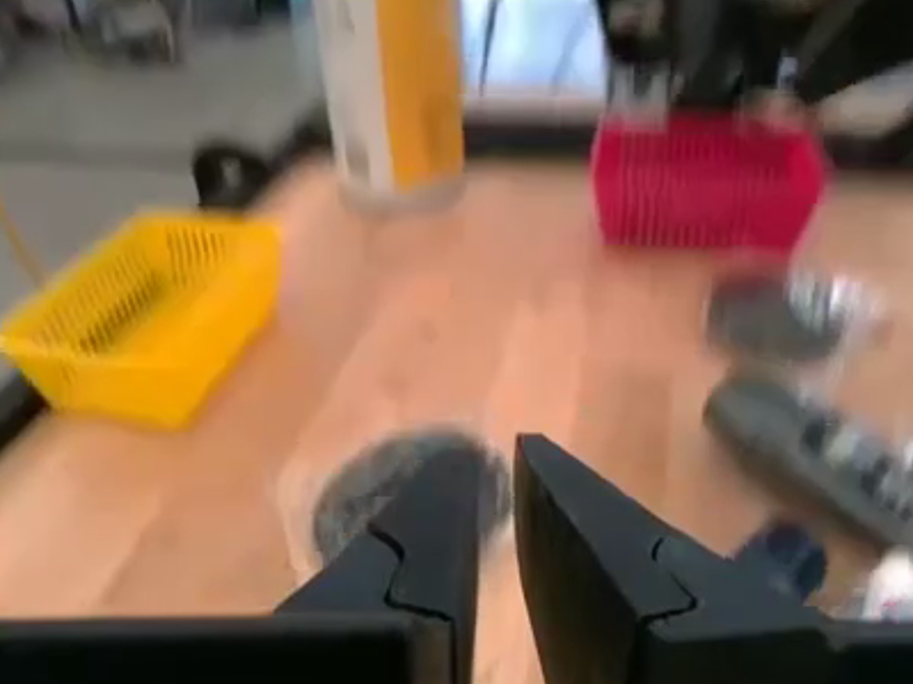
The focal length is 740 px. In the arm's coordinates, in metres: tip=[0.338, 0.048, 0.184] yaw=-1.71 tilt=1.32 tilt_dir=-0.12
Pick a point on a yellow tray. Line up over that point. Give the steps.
Yellow tray: at (126, 337)
Spot straight below the gripper: below the image
Gap right in the image ~ -0.219 m
Gap up in the image ~ 0.316 m
Image right, in the arm's axes = (cos(yaw), sin(yaw)) = (cos(-1.71), sin(-1.71)) = (-0.139, -0.990)
Image up, in the arm's axes = (-sin(yaw), cos(yaw)) = (0.990, -0.139)
Move = gap right * image right + gap up * image up = -0.219 * (-0.139, -0.990) + 0.316 * (0.990, -0.139) = (0.343, 0.173) m
Target = tip + move = (0.338, 0.048) + (0.343, 0.173) = (0.681, 0.221) m
Length of the move = sqrt(0.343**2 + 0.173**2) = 0.384 m
Lined up before moving (within 0.02 m)? 0.384 >= 0.02, so no
